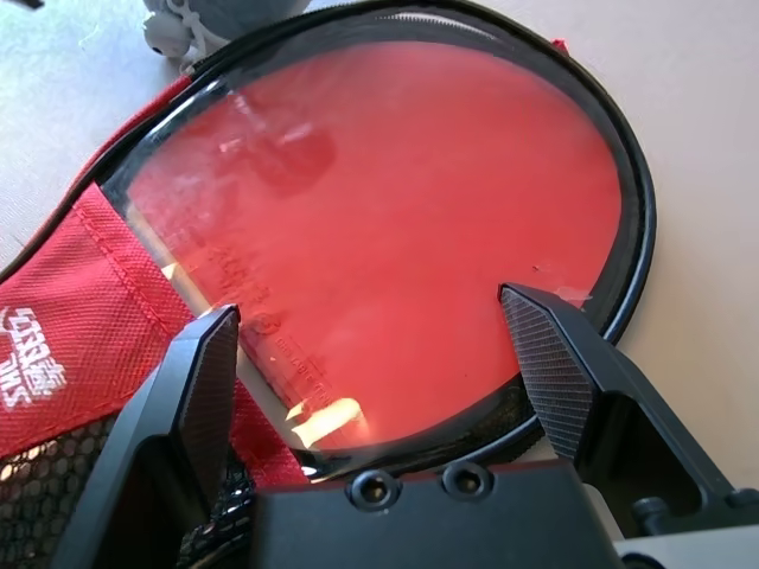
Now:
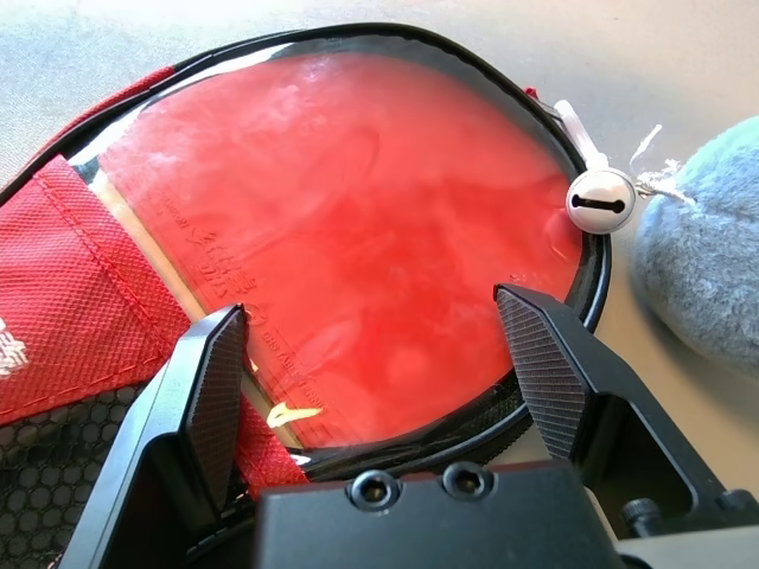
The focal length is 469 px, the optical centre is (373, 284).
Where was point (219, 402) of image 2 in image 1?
on the gripper
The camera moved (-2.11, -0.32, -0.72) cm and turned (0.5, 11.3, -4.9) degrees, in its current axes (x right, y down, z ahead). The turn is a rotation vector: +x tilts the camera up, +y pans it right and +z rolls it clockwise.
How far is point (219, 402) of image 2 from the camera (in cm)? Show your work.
In image 1: it moves with the camera, so can't triangulate
Depth by eye ≈ 9.1 cm
